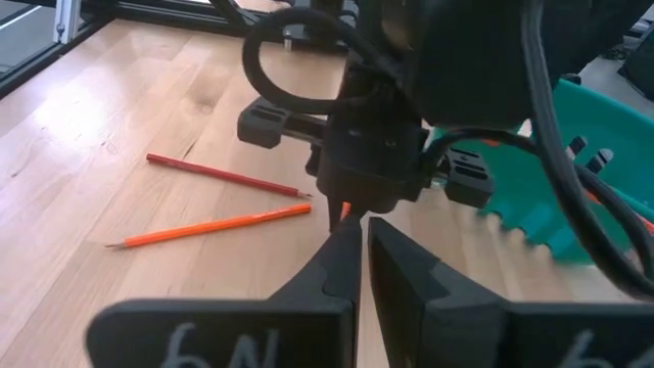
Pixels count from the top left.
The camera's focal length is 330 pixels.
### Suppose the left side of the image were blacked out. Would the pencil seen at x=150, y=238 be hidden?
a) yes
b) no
a

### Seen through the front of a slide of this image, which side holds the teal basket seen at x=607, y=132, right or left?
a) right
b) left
a

